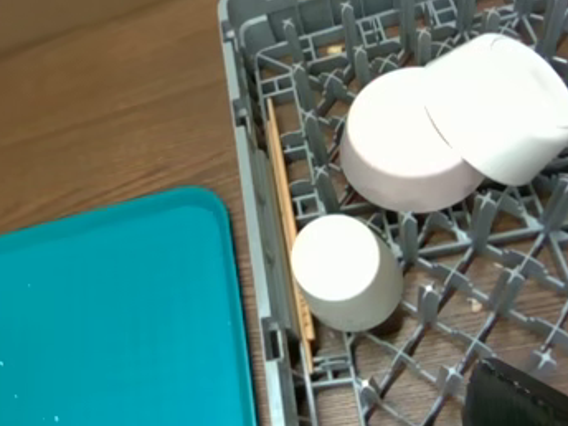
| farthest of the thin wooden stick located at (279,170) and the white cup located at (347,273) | The thin wooden stick |
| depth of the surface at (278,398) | 0.346 m |
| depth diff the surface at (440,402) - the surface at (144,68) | -0.222 m |
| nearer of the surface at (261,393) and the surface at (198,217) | The surface at (261,393) |
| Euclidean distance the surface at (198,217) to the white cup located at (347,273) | 0.224 m |
